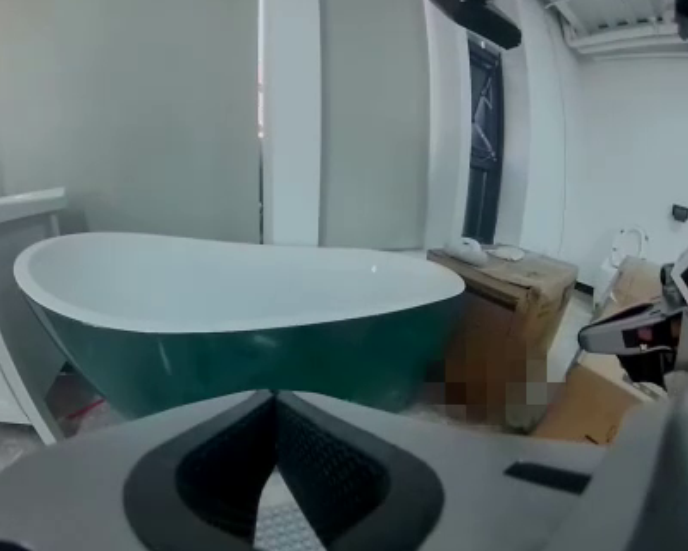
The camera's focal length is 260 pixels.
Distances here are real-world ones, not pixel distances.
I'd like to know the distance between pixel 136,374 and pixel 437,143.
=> approximately 171.2cm
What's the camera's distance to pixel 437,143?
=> approximately 145.4cm
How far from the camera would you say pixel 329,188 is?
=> approximately 126.1cm
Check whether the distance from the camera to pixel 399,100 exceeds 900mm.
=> yes
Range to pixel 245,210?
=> approximately 108.6cm
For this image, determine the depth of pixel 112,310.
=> approximately 54.3cm
